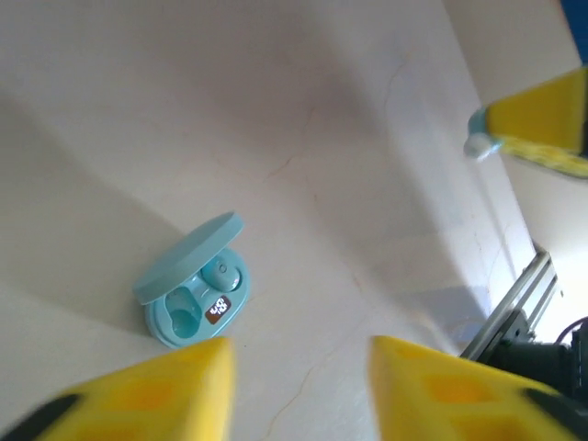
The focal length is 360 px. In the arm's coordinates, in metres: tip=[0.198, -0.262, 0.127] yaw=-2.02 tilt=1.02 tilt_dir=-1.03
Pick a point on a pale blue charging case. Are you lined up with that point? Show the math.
Pale blue charging case: at (194, 294)
Where the gripper would land if it went straight down: (145, 352)
Error right in the picture ≈ 0.014 m
Error up in the picture ≈ 0.028 m
Picture right, in the arm's axes = (cos(yaw), sin(yaw)) = (cos(-2.02), sin(-2.02)) = (-0.434, -0.901)
Picture up, in the arm's axes = (-sin(yaw), cos(yaw)) = (0.901, -0.434)
Move = error right × picture right + error up × picture up = 0.014 × (-0.434, -0.901) + 0.028 × (0.901, -0.434) = (0.019, -0.025) m
Target = tip + move = (0.198, -0.262) + (0.019, -0.025) = (0.217, -0.287) m
Distance to move = √(0.019² + (-0.025)²) = 0.031 m
Lined up (within 0.02 m)? 0.031 ≥ 0.02, so no
